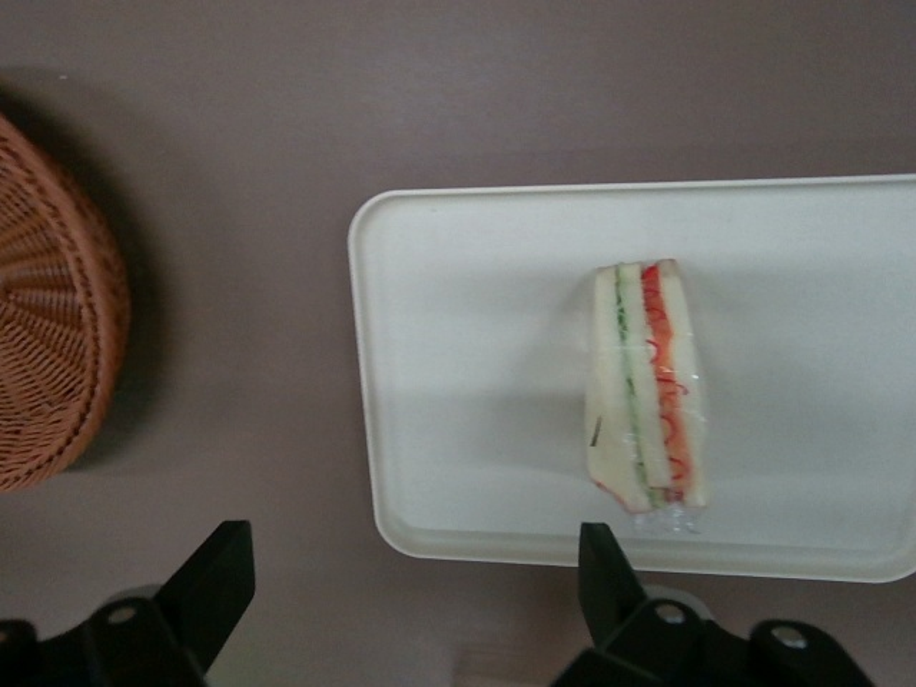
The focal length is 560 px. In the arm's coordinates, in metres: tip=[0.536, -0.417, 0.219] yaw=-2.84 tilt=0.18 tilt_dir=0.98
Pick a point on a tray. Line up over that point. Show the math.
Tray: at (473, 359)
Spot straight below the gripper: (487, 340)
Gap right in the picture ≈ -0.010 m
Gap up in the picture ≈ -0.014 m
Picture right, in the arm's axes = (cos(yaw), sin(yaw)) = (cos(-2.84), sin(-2.84)) = (-0.955, -0.297)
Picture up, in the arm's axes = (-sin(yaw), cos(yaw)) = (0.297, -0.955)
Move = gap right × picture right + gap up × picture up = -0.010 × (-0.955, -0.297) + (-0.014) × (0.297, -0.955) = (0.005, 0.016) m
New position = tip + move = (0.536, -0.417) + (0.005, 0.016) = (0.541, -0.401) m
Length of the move = √(0.005² + 0.016²) = 0.017 m
Lined up before moving (within 0.02 m)? 0.017 < 0.02, so yes
